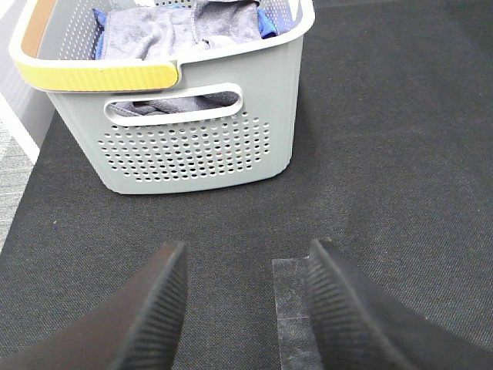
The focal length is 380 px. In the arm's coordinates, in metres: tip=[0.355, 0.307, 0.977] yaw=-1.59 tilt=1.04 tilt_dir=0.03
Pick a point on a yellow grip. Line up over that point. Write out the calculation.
Yellow grip: at (101, 75)
Going straight down, the gripper lands: below the image
Error right in the image ≈ -0.117 m
Error up in the image ≈ 0.193 m
Image right, in the arm's axes = (cos(yaw), sin(yaw)) = (cos(-1.59), sin(-1.59)) = (-0.019, -1.000)
Image up, in the arm's axes = (-sin(yaw), cos(yaw)) = (1.000, -0.019)
Move = error right · image right + error up · image up = -0.117 · (-0.019, -1.000) + 0.193 · (1.000, -0.019) = (0.195, 0.113) m
Target = tip + move = (0.355, 0.307) + (0.195, 0.113) = (0.550, 0.420) m
Length of the move = √(0.195² + 0.113²) = 0.225 m
Lined up before moving (within 0.02 m)? 0.225 ≥ 0.02, so no
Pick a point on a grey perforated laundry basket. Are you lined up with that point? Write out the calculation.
Grey perforated laundry basket: at (193, 147)
Going straight down, the gripper lands: below the image
Error right in the image ≈ -0.061 m
Error up in the image ≈ 0.204 m
Image right, in the arm's axes = (cos(yaw), sin(yaw)) = (cos(-1.59), sin(-1.59)) = (-0.019, -1.000)
Image up, in the arm's axes = (-sin(yaw), cos(yaw)) = (1.000, -0.019)
Move = error right · image right + error up · image up = -0.061 · (-0.019, -1.000) + 0.204 · (1.000, -0.019) = (0.205, 0.057) m
Target = tip + move = (0.355, 0.307) + (0.205, 0.057) = (0.560, 0.364) m
Length of the move = √(0.205² + 0.057²) = 0.213 m
Lined up (within 0.02 m)? 0.213 ≥ 0.02, so no
